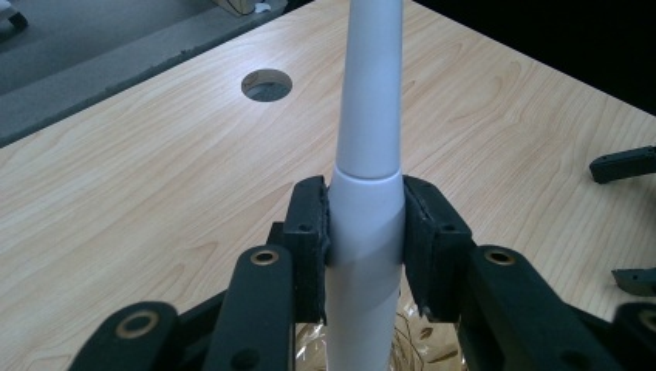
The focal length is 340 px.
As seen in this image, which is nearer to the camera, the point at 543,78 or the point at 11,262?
the point at 11,262

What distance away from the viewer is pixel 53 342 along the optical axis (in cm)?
19.2

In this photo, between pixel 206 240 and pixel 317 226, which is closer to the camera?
pixel 317 226

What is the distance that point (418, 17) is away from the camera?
1.356 feet

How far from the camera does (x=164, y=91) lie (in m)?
0.315

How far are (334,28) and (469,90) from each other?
169 mm

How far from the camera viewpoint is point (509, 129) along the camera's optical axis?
311 millimetres

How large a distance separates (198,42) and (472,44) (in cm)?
123.0

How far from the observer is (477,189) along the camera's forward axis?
26.9 centimetres

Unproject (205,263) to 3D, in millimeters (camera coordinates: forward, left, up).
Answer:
(223, 82, -52)

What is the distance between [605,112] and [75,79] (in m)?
1.467

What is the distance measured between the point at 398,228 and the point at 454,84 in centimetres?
29.6

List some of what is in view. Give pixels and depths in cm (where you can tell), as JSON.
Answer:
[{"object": "glass", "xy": [418, 343]}, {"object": "stick", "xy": [370, 93], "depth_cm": 8.2}]

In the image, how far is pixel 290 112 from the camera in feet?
1.010

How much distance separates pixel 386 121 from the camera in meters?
0.084

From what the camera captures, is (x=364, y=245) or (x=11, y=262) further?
(x=11, y=262)

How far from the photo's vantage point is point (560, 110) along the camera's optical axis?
0.330 metres

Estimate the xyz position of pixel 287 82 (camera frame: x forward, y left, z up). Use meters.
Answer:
(0.340, 0.042, 0.105)
